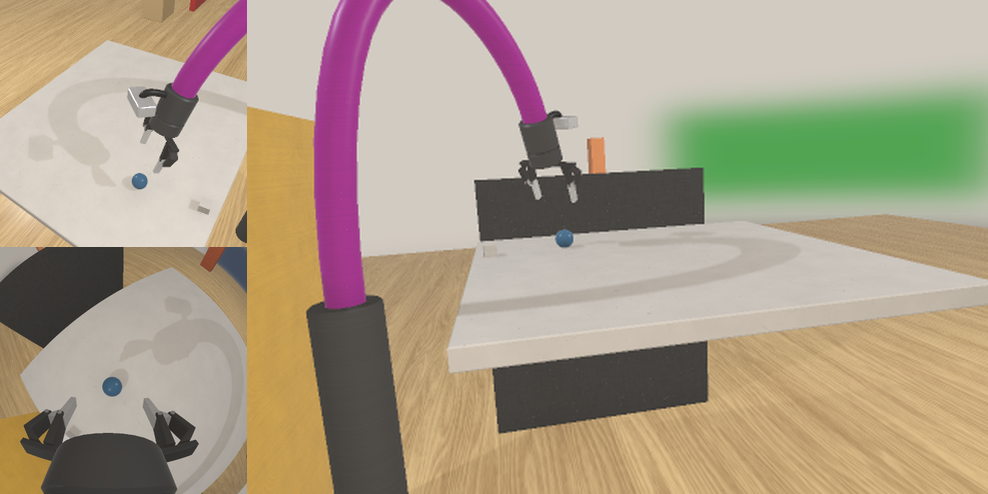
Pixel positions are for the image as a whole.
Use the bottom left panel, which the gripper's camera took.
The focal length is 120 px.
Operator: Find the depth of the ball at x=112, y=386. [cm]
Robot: About 20.8cm.
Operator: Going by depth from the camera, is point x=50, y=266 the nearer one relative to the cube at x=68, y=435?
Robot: No.
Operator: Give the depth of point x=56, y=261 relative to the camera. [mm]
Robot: Close to 259mm.
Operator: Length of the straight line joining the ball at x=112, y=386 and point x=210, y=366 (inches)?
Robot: About 11.0in apart.
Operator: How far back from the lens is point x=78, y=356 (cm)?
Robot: Looks like 25.6cm.
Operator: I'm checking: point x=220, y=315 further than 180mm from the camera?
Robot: Yes.
